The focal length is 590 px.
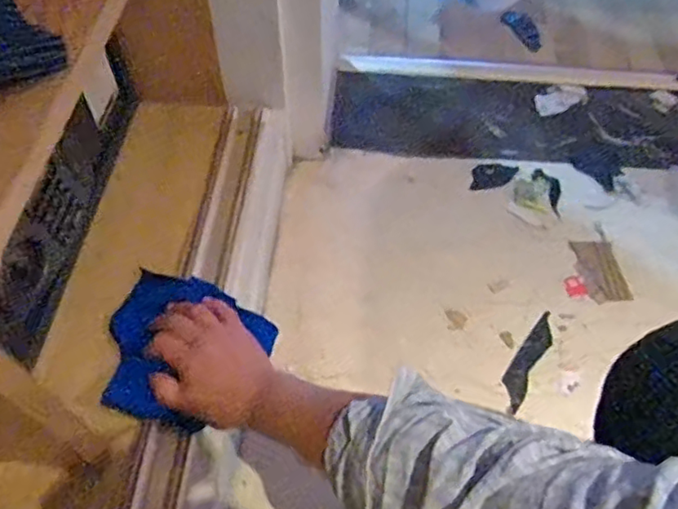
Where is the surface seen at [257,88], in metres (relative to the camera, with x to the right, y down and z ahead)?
(-0.107, -0.217, 0.749)

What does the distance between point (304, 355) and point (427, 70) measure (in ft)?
1.773

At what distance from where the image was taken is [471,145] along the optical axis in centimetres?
95.1

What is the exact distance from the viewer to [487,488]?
313 mm

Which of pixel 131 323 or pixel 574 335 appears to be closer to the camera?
pixel 131 323

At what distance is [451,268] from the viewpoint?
2.673ft

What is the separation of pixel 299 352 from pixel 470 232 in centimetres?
29.6

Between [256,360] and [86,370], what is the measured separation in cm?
17.6

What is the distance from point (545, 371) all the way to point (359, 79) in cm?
56.5

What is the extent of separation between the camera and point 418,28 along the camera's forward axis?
106.0cm

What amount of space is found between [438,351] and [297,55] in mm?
414

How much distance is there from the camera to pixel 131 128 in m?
0.741

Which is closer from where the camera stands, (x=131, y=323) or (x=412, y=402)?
(x=412, y=402)

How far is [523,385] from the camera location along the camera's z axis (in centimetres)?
72.7

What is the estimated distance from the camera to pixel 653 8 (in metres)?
1.087

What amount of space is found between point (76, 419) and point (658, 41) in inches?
45.91

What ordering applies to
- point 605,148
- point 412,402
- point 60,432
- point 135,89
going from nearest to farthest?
point 412,402 < point 60,432 < point 135,89 < point 605,148

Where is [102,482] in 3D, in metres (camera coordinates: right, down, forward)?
(-0.210, 0.201, 0.537)

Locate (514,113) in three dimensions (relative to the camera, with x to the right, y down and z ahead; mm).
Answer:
(290, -234, 960)

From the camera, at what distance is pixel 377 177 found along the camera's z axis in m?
0.897

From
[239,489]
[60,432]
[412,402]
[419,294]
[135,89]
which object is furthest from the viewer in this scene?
[419,294]

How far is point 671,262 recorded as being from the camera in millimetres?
811

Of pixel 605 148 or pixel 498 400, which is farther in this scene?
pixel 605 148
